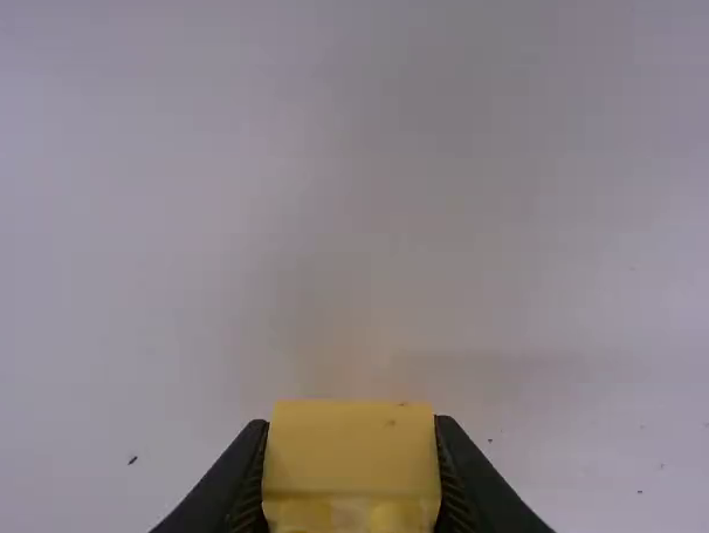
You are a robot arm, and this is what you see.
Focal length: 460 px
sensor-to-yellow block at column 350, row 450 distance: 0.082 metres
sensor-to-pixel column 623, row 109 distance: 0.097 metres
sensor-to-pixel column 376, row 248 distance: 0.109 metres
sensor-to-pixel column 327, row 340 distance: 0.118 metres
